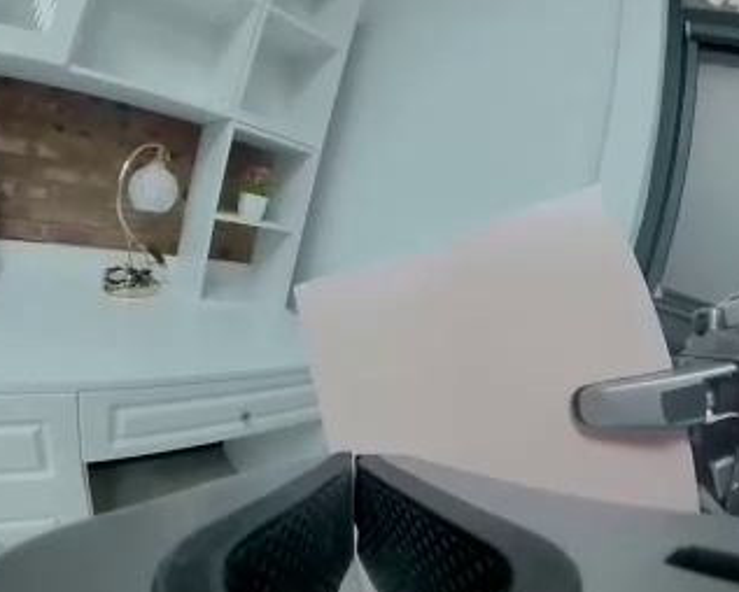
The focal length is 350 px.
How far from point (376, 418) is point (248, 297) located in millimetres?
918

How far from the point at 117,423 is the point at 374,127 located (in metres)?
1.07

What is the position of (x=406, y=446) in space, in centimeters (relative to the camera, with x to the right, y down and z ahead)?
(2.6, 10.2, 22.8)

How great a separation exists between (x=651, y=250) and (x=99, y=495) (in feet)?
5.95

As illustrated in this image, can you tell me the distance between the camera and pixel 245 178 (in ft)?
3.07

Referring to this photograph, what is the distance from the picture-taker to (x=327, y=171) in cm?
122.9

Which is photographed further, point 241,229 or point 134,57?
point 241,229

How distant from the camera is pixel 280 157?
3.638ft

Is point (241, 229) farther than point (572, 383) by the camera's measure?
Yes

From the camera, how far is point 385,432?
0.23 m

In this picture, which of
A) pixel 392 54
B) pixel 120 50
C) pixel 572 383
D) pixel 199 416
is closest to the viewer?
pixel 572 383

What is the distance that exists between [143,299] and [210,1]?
82.9 cm

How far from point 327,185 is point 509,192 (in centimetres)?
65.9

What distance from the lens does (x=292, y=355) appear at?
2.523 feet

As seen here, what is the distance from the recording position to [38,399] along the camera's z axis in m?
0.38

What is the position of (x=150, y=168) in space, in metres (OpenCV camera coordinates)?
(-0.577, -0.338, 0.797)

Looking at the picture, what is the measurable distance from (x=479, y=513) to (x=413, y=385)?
0.557 ft

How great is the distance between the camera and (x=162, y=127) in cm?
91.6

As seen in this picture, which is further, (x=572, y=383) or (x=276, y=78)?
(x=276, y=78)

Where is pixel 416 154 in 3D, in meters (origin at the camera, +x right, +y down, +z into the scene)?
(0.141, -0.415, 0.990)

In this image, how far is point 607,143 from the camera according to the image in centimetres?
63.0

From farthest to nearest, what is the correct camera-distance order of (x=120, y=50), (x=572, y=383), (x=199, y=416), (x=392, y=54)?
1. (x=392, y=54)
2. (x=120, y=50)
3. (x=199, y=416)
4. (x=572, y=383)

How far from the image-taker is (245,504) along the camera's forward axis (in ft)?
0.23
